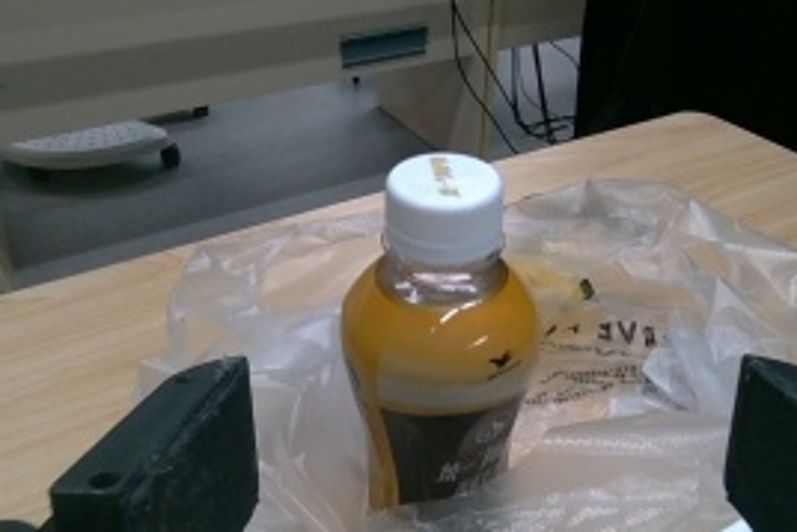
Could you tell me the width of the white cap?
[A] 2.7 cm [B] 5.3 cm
[A] 2.7 cm

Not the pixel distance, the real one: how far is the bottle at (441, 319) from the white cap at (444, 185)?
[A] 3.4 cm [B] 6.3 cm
[A] 3.4 cm

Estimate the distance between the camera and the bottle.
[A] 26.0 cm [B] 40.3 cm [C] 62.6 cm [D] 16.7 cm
[D] 16.7 cm

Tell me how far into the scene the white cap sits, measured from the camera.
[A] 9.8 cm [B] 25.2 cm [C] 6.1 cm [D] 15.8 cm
[D] 15.8 cm

